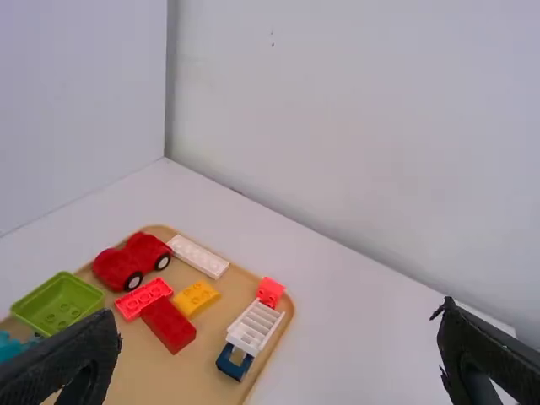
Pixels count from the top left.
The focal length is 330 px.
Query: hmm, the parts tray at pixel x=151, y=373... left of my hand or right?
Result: left
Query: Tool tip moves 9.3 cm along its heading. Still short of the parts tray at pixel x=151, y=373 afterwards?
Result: Yes
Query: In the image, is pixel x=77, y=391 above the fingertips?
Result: No
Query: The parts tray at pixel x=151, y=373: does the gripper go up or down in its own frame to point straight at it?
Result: Down
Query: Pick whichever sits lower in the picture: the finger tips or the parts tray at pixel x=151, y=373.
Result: The parts tray at pixel x=151, y=373
